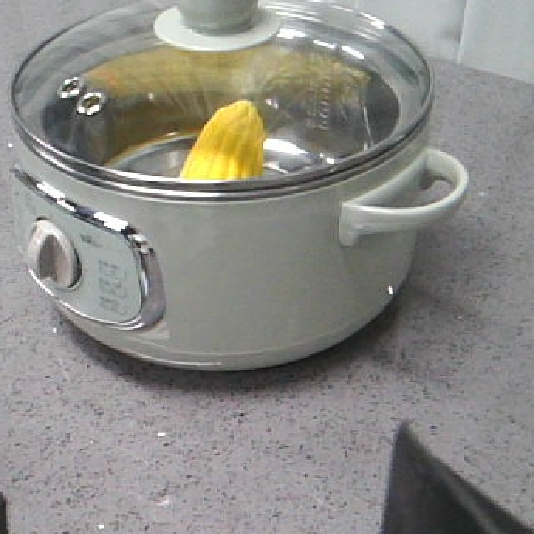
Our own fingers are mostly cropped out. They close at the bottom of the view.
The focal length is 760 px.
Operator: Estimate the distance from the camera to the corn at (226, 152).
Robot: Along the camera's viewing axis, the corn at (226, 152) is 18.4 inches out.
Operator: how far sideways is the corn at (226, 152) from the tool tip
Robot: In the left-right direction, the corn at (226, 152) is displaced from the claw by 1.0 inches to the right.
Operator: Quick one: fingertip distance to the pot at (253, 271)?
Robot: The separation between the fingertips and the pot at (253, 271) measures 10.4 inches.
